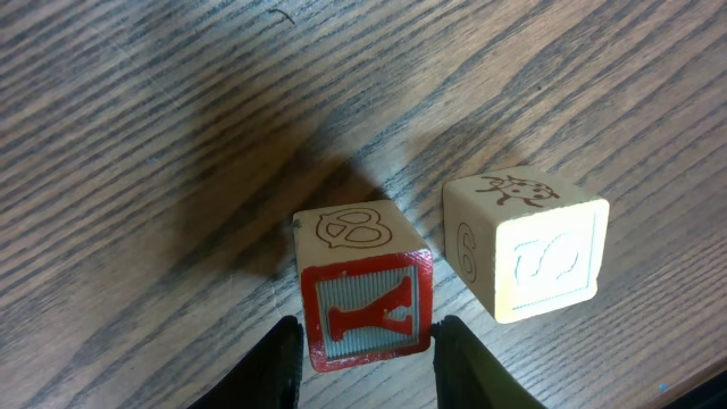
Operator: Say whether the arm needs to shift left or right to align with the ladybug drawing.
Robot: Right.
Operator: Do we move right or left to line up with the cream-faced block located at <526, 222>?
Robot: Right.
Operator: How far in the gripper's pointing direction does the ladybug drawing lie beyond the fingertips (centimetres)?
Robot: 1.9 centimetres.
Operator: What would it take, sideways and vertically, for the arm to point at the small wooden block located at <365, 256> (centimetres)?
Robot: 0.1 centimetres right and 2.7 centimetres up.
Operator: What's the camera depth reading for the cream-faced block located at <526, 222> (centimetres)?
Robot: 8.4 centimetres.
